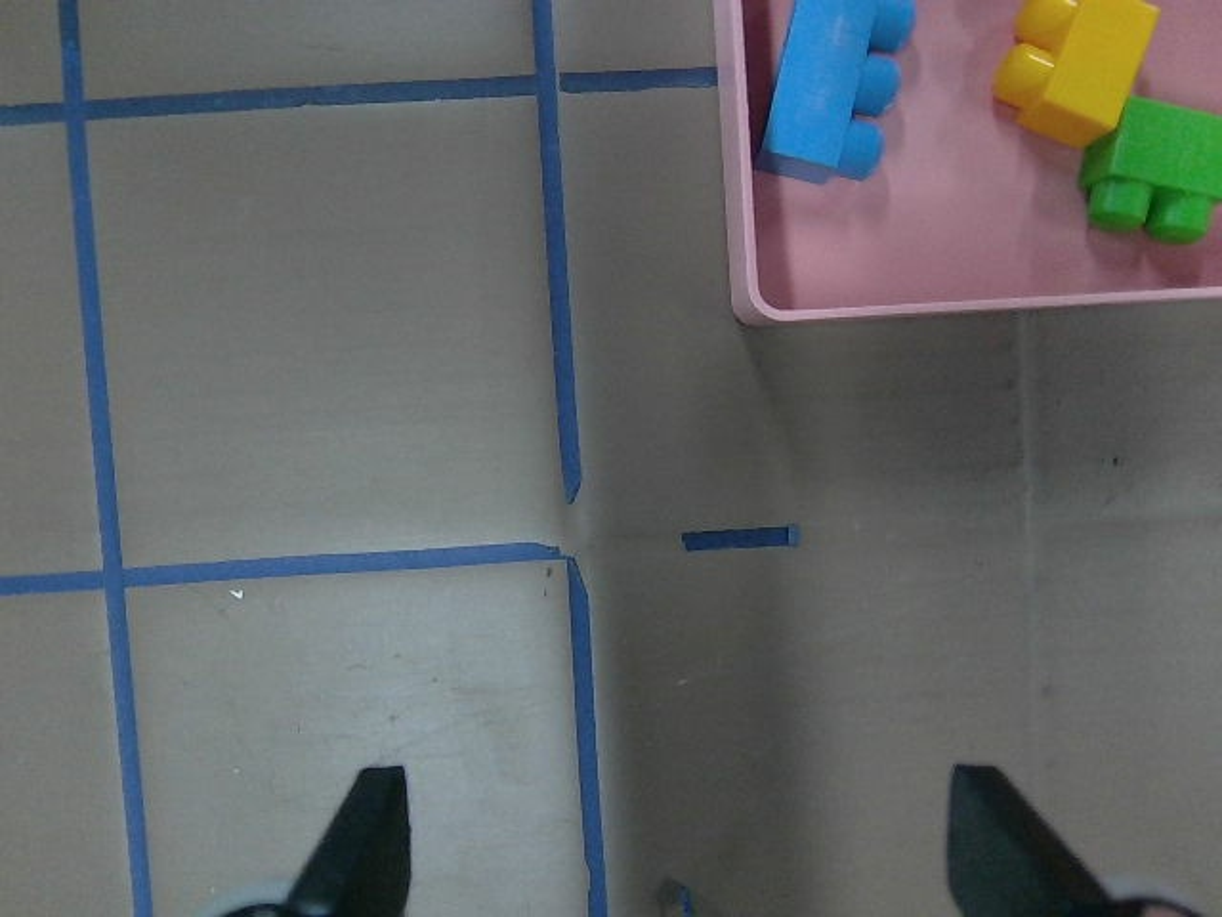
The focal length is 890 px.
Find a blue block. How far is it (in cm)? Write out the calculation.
Position in the image: (837, 75)
Edges: (780, 71), (895, 99)
Apparent span = √((895 - 780)² + (99 - 71)²) = 118 px
Real span ≈ 6.0 cm
Depth = focal length × real span / apparent span = 890 × 6.0 / 118 = 45.3 cm
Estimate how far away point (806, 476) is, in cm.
46.2
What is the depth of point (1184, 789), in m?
0.480
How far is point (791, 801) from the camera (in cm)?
47.4
